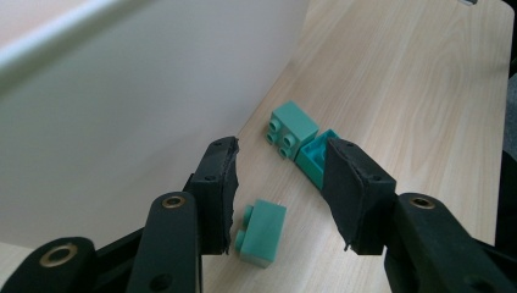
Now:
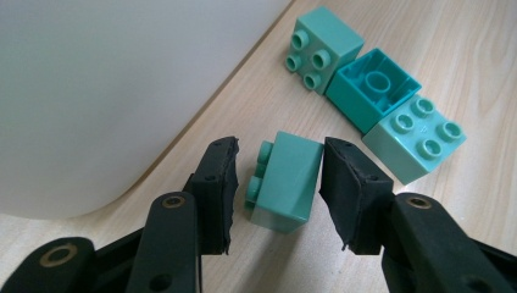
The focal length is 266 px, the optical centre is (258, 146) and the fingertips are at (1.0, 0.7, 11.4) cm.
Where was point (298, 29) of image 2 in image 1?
[272, 118]
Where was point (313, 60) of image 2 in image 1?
[284, 140]
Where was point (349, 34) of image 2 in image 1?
[309, 122]
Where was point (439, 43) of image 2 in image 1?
[385, 114]
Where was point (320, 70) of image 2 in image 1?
[288, 147]
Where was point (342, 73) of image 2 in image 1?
[303, 150]
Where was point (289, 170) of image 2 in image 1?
[263, 227]
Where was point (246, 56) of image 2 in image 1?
[240, 130]
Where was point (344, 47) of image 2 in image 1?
[304, 133]
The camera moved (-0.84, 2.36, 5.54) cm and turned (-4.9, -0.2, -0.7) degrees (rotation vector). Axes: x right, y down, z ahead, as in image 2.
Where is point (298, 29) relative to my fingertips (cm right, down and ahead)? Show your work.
Same point in image 1: (272, 118)
Lens distortion: small
With the camera's turn undone = (272, 118) rotated by (4.9, 0.2, 0.7) degrees = (274, 95)
Shift in y = 95 - 29 = 66 px
Pixels from centre = 95 - 146 = -51 px
Depth = (focal length * move down - pixels from centre * move ahead) / shift = (266 * 2.36 - (-51) * 5.54) / 66 = (627.76 - (-282.54)) / 66 = 910.3 / 66 = 13.8 cm
Right of the camera = (x - centre x) * depth / focal length = (298 - 258) * 13.8 / 266 = 2.1 cm
Down from the camera = (y - centre y) * depth / focal length = (29 - 146) * 13.8 / 266 = -6.1 cm
Offset = (right, down, depth) - fingertips = (2.1, -6.1, 13.8) - (1.0, 0.7, 11.4) = (1.1, -6.8, 2.4) cm
Would the fingertips close on that exact spot? no
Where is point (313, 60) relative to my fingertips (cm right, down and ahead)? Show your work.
Same point in image 1: (284, 140)
Lens distortion: small
With the camera's turn undone = (284, 140) rotated by (4.9, 0.2, 0.7) degrees = (285, 117)
Shift in y = 117 - 60 = 57 px
Pixels from centre = 117 - 146 = -29 px
Depth = (focal length * move down - pixels from centre * move ahead) / shift = (266 * 2.36 - (-29) * 5.54) / 57 = (627.76 - (-160.66)) / 57 = 788.42 / 57 = 13.8 cm
Right of the camera = (x - centre x) * depth / focal length = (313 - 258) * 13.8 / 266 = 2.9 cm
Down from the camera = (y - centre y) * depth / focal length = (60 - 146) * 13.8 / 266 = -4.5 cm
Offset = (right, down, depth) - fingertips = (2.9, -4.5, 13.8) - (1.0, 0.7, 11.4) = (1.9, -5.2, 2.4) cm
Would the fingertips close on that exact spot? no
